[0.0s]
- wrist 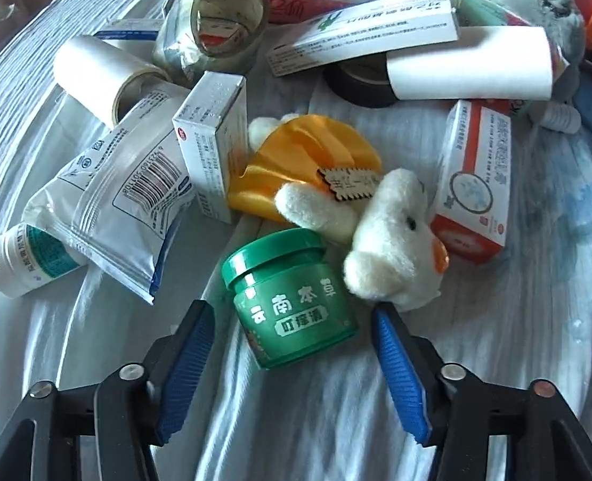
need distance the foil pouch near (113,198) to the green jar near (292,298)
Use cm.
8.0 centimetres
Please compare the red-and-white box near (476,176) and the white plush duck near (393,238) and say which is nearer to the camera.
the white plush duck
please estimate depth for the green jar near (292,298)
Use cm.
10.6 centimetres
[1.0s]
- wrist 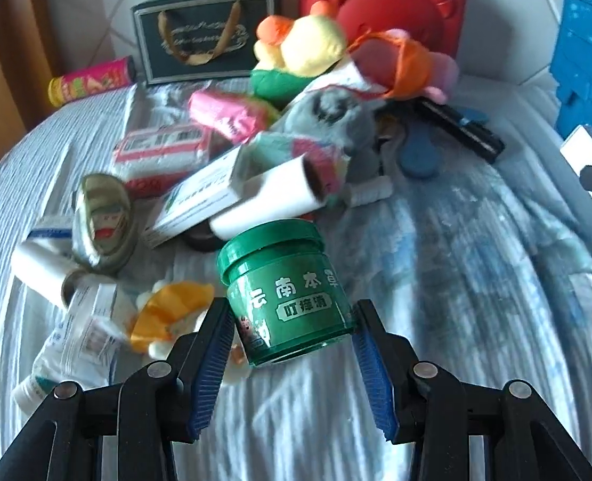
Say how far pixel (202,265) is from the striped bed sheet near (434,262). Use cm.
22.0 centimetres
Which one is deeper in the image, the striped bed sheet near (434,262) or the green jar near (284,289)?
the striped bed sheet
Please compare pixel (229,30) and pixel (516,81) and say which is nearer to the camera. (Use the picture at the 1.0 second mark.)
pixel (229,30)
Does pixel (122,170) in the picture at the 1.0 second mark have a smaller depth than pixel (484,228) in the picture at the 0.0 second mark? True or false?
false
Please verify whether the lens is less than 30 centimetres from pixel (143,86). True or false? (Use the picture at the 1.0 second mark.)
false
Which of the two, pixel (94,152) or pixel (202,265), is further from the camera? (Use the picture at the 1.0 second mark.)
pixel (94,152)
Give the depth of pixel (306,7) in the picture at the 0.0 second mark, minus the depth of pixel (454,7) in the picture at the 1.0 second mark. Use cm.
-19.7 centimetres
